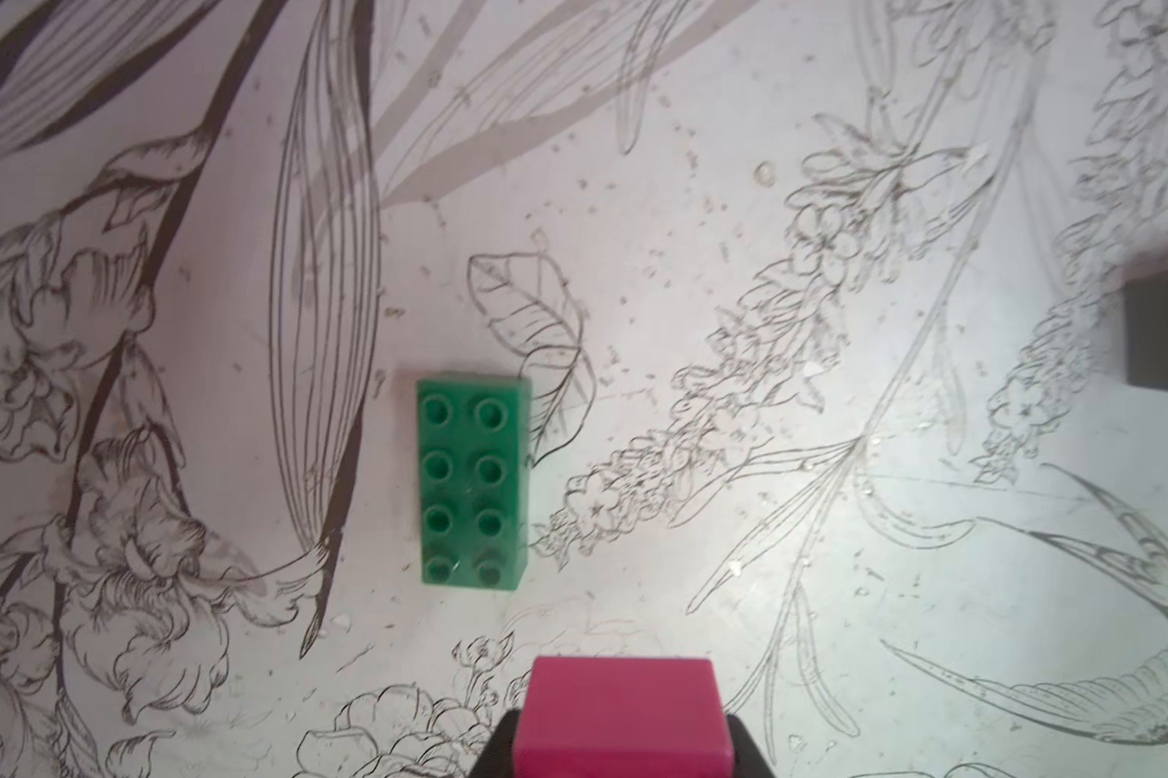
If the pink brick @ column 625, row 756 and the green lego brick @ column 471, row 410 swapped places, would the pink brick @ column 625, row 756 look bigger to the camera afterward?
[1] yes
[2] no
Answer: 2
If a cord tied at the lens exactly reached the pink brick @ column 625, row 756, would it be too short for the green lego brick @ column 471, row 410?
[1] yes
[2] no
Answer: 1
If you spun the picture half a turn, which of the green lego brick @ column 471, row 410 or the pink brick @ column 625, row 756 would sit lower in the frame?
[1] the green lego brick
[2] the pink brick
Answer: 1
